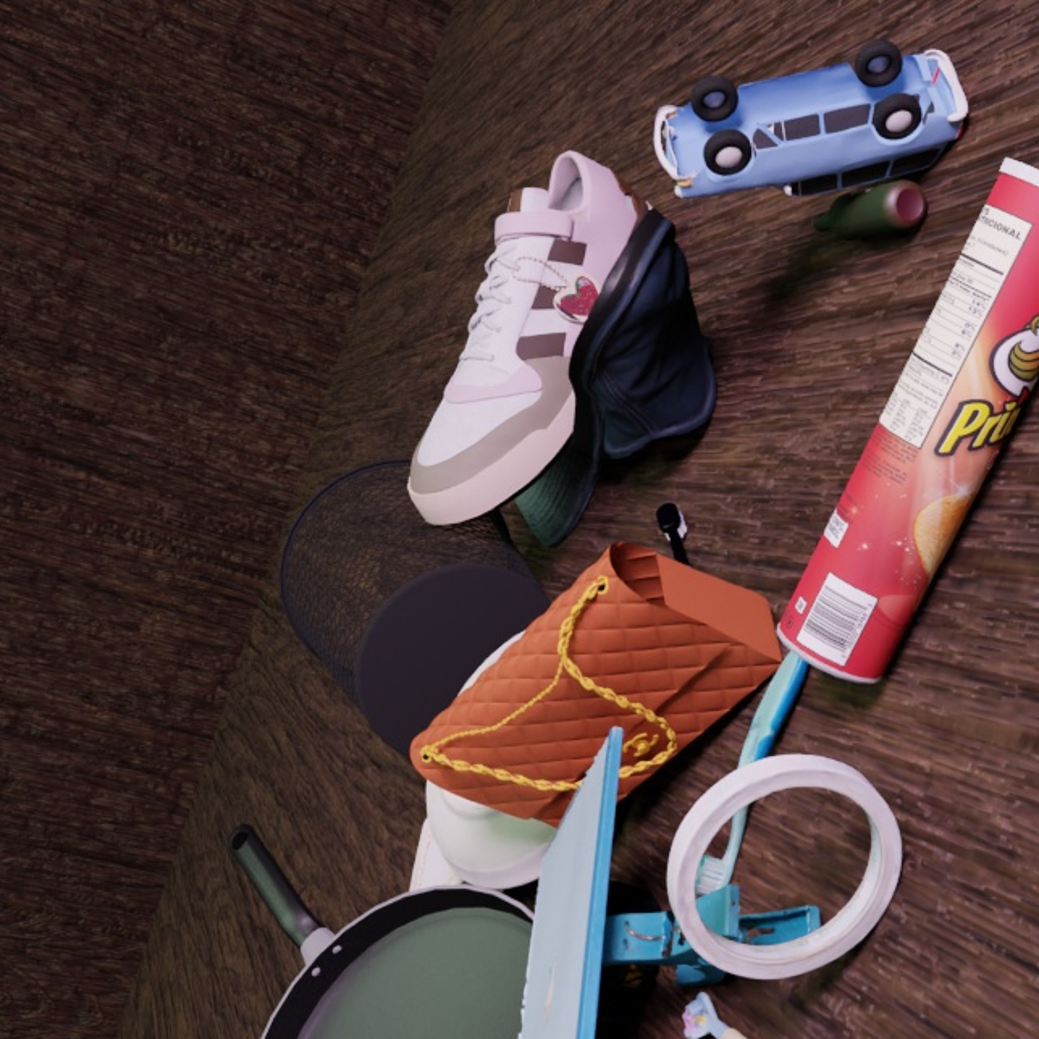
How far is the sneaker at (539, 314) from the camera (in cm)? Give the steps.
Edge pixels: (583, 154), (454, 524)
Actual size parallel to the image plane ≈ 27.2 cm
Apparent size = √((583 - 454)² + (524 - 154)²) = 392 px
Focal length ≈ 1480 px
Distance from the camera = focal length · actual size / apparent size = 1480 · 27.2 / 392 = 102.7 cm
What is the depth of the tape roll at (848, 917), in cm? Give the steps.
Edge pixels: (666, 862), (902, 862)
Actual size parallel to the image plane ≈ 9.1 cm
Apparent size = 902 - 666 = 236 px
Distance from the camera = focal length · actual size / apparent size = 1480 · 9.1 / 236 = 57.1 cm
